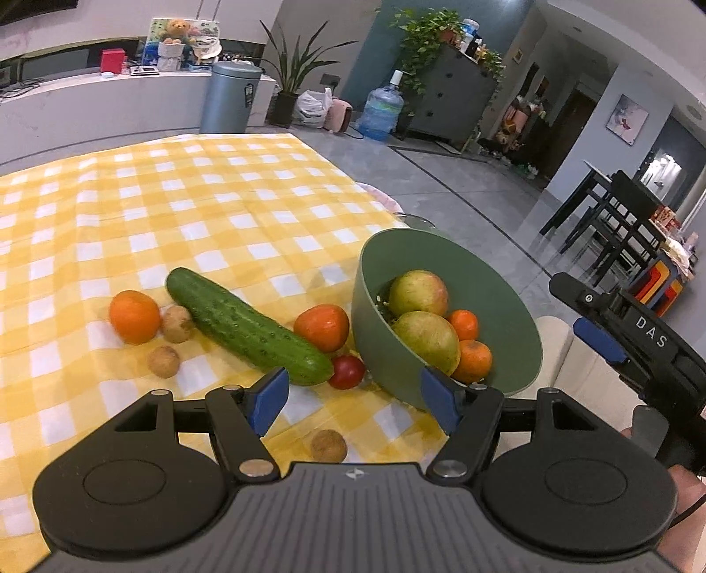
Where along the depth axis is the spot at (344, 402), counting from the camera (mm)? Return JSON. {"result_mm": 259}
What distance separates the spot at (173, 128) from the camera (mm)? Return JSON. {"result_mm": 1336}
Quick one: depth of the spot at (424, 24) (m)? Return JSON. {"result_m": 1.898}
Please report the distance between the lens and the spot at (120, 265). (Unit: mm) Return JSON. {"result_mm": 263}
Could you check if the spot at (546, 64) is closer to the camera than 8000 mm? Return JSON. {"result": true}
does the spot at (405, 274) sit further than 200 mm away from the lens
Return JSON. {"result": true}
